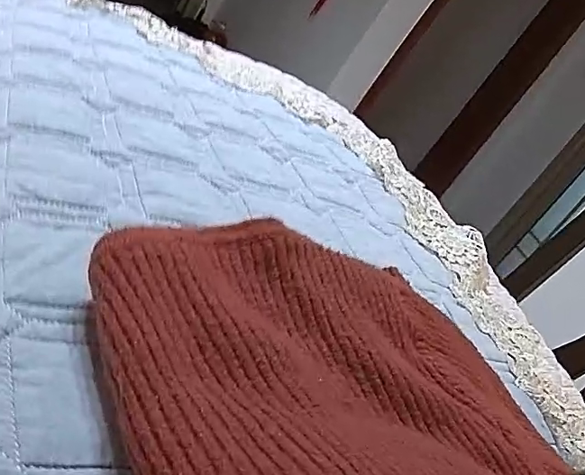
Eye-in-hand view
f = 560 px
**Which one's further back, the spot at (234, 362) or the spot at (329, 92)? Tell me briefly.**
The spot at (329, 92) is further.

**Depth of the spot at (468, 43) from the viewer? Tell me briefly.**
I'd estimate 113 inches.

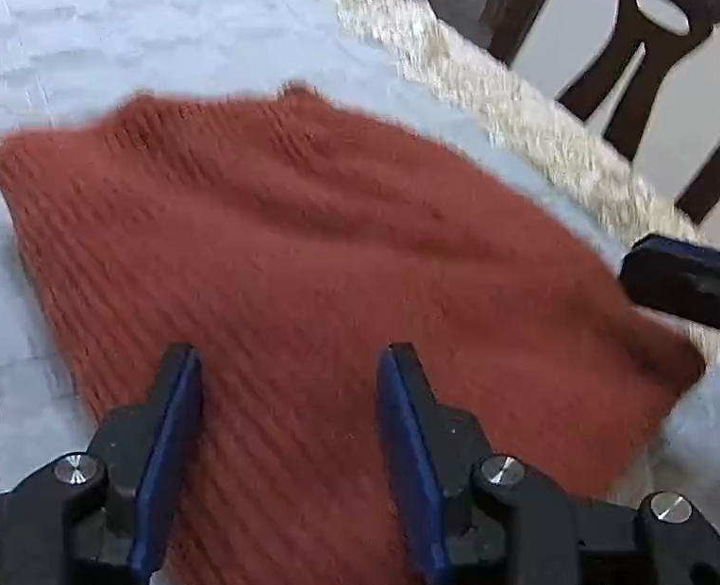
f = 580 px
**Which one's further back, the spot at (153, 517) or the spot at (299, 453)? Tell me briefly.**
The spot at (299, 453) is further.

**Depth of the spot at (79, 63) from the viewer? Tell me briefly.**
I'd estimate 10 inches.

